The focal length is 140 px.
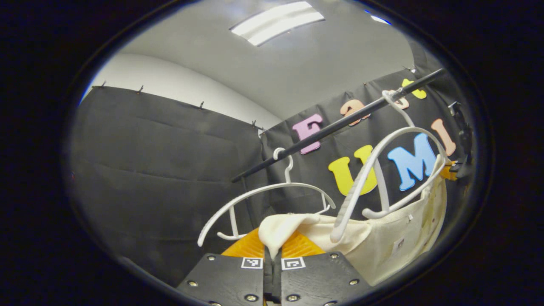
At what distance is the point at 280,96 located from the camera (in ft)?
7.455

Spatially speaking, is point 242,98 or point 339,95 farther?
point 242,98

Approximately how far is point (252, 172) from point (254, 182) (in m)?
0.630

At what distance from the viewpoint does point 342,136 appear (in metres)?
0.886

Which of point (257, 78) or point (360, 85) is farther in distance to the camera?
point (257, 78)

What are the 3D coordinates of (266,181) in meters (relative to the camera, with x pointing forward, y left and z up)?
(1.078, 0.038, -0.253)

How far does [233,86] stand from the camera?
6.411 feet

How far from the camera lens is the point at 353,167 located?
2.492 feet

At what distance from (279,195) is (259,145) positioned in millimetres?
632

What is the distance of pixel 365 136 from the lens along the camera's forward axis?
76.9 cm

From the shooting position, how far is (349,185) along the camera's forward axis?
28.71 inches

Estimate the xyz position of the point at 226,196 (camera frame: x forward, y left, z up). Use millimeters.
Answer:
(763, 273, -294)

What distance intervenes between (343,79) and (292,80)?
95.6 centimetres

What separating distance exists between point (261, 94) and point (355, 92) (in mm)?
1647

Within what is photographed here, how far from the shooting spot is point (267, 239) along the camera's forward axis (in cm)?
9.6

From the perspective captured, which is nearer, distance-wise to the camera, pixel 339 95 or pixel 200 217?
pixel 200 217

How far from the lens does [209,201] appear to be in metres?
0.666

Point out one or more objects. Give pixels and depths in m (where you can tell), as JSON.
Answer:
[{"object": "cream garment", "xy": [382, 238]}, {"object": "black rail", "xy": [340, 123], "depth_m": 0.227}, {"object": "white hanger", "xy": [382, 170]}]
